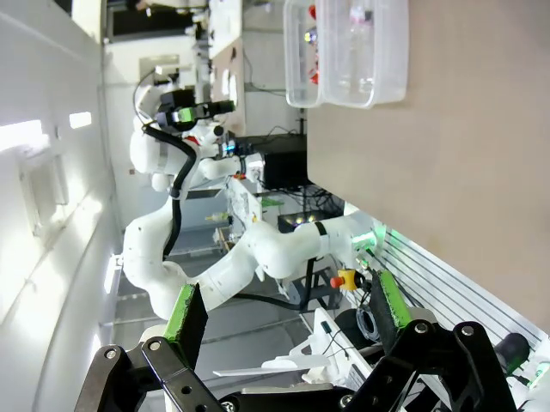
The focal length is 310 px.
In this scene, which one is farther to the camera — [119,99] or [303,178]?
[119,99]

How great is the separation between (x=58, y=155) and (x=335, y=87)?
320.1 centimetres

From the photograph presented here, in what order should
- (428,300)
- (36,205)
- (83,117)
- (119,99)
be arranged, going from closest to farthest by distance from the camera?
1. (428,300)
2. (36,205)
3. (83,117)
4. (119,99)

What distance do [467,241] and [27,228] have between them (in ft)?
9.290

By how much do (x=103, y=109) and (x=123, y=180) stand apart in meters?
1.396

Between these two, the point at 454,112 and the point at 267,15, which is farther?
the point at 267,15

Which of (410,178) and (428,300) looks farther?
(428,300)

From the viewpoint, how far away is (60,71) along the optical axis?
290.4cm

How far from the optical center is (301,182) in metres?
2.103

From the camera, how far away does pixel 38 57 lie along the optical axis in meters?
2.235

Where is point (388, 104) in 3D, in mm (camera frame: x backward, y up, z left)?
(-624, 237, -248)

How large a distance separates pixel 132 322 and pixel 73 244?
1452 mm

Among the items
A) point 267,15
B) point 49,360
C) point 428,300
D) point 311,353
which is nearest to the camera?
point 428,300

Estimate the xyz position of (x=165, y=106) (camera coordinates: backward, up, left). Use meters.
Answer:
(-0.576, 0.214, 0.219)

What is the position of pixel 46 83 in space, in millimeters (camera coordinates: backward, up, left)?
(-2524, 1395, 2453)

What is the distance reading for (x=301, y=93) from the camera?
36.67 inches

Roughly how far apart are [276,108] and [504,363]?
2845mm

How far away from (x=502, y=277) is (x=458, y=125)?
26.7 cm

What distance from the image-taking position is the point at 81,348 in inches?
100.75

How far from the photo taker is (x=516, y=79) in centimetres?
32.6

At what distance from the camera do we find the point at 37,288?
6.570ft

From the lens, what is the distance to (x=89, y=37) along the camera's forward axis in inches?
161.02

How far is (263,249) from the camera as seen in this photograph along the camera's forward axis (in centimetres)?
89.6
